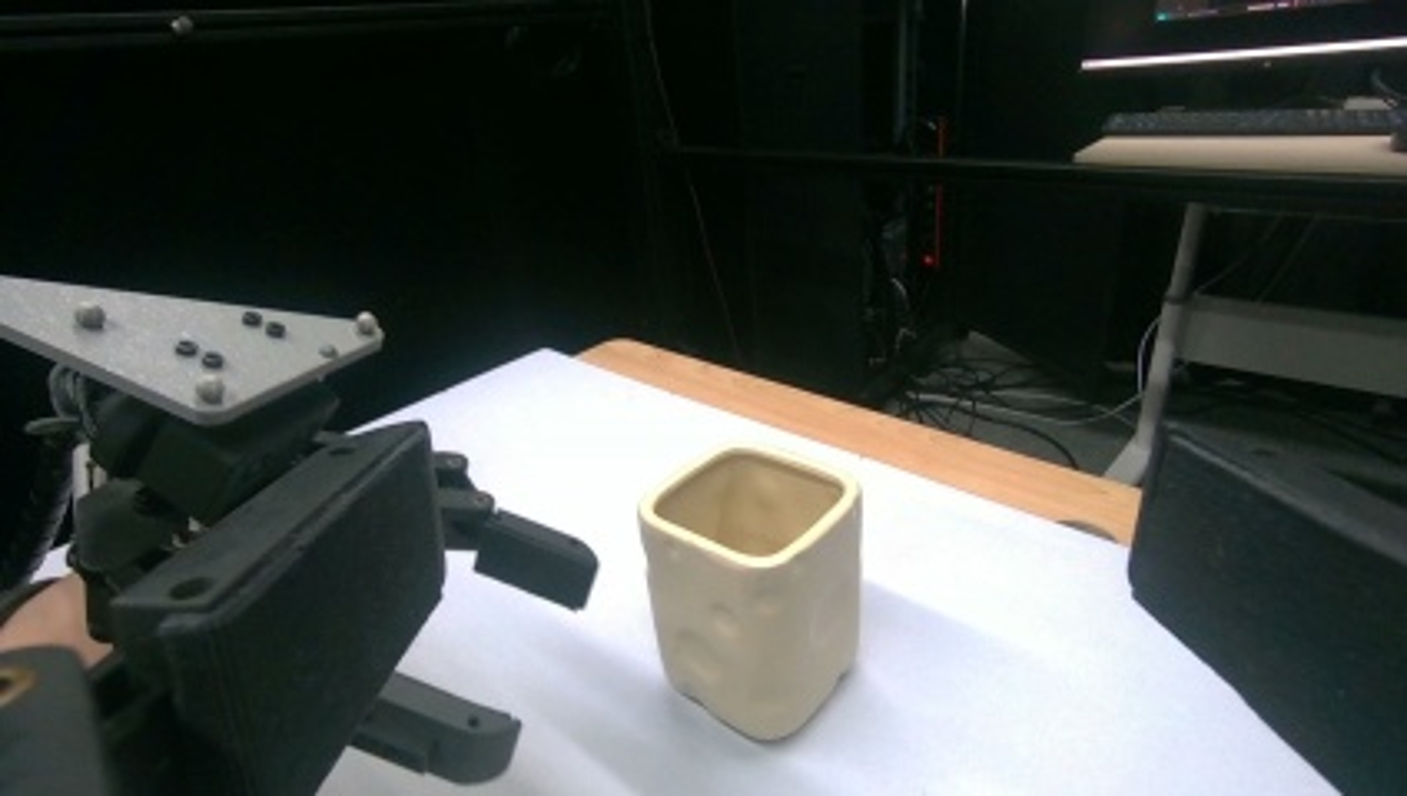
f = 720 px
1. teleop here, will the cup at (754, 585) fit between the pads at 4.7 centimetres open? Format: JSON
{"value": false}
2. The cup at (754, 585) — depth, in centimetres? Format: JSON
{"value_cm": 28.0}
